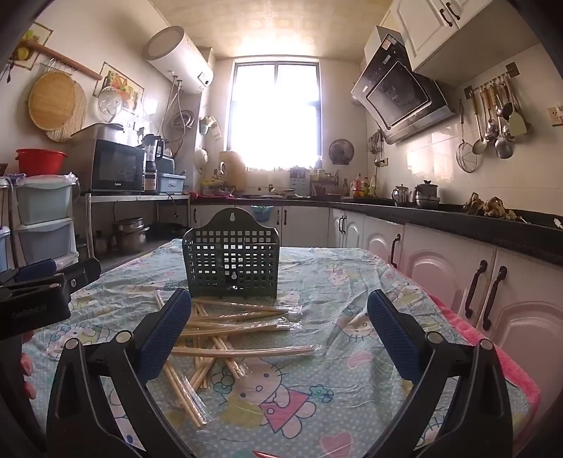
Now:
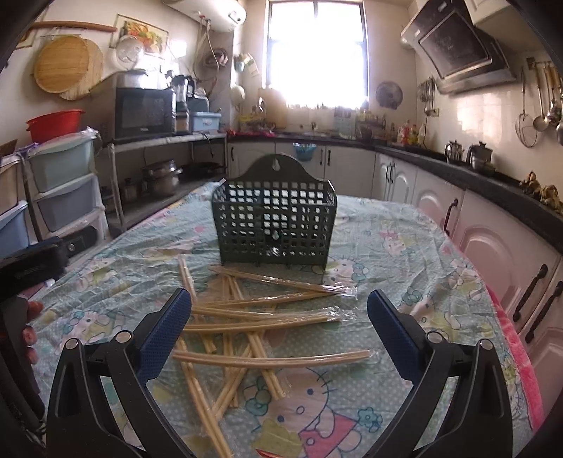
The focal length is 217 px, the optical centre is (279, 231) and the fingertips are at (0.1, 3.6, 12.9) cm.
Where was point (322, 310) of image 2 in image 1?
[274, 321]
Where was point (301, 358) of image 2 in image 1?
[258, 350]
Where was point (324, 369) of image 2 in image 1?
[276, 360]
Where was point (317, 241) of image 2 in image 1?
[267, 275]
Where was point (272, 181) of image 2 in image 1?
[230, 230]
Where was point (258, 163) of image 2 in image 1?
[218, 216]
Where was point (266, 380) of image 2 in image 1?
[229, 367]
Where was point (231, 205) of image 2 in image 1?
[197, 247]
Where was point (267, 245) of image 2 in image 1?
[227, 283]
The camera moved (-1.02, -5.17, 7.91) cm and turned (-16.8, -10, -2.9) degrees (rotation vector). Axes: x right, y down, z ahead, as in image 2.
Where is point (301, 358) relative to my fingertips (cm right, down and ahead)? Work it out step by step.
Same point in image 1: (258, 350)
Lens distortion: large, but it mostly cancels out here
Corrected for the turn = (258, 350) rotated by (16.8, 10, 2.9) degrees = (293, 276)
Disparity in y = 276 − 358 = -82 px
Pixels from centre = 276 − 231 = 45 px
Depth = (focal length × move down − pixels from centre × move ahead) / disparity = (217 × (-5.17) − 45 × 7.91) / (-82) = (-1121.89 − 355.95) / (-82) = -1477.84 / (-82) = 18.0 cm
Right of the camera ≈ 2.1 cm
Down from the camera ≈ 12.0 cm
From the fingertips = (right, down, depth) − fingertips = (2.1, 12.0, 18.0) − (0.1, 3.6, 12.9) = (2.0, 8.4, 5.1) cm
Between the fingers? no
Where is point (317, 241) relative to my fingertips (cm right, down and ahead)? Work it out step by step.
Same point in image 1: (267, 275)
Lens distortion: small
Corrected for the turn = (267, 275) rotated by (16.8, 10, 2.9) degrees = (305, 211)
Disparity in y = 211 − 241 = -30 px
Pixels from centre = 211 − 231 = -20 px
Depth = (focal length × move down − pixels from centre × move ahead) / disparity = (217 × (-5.17) − (-20) × 7.91) / (-30) = (-1121.89 − (-158.2)) / (-30) = -963.69 / (-30) = 32.1 cm
Right of the camera = (x − centre x) × depth / focal length = (317 − 279) × 32.1 / 217 = 5.6 cm
Down from the camera = (y − centre y) × depth / focal length = (241 − 231) × 32.1 / 217 = 1.5 cm
From the fingertips = (right, down, depth) − fingertips = (5.6, 1.5, 32.1) − (0.1, 3.6, 12.9) = (5.5, -2.1, 19.2) cm
Between the fingers? no
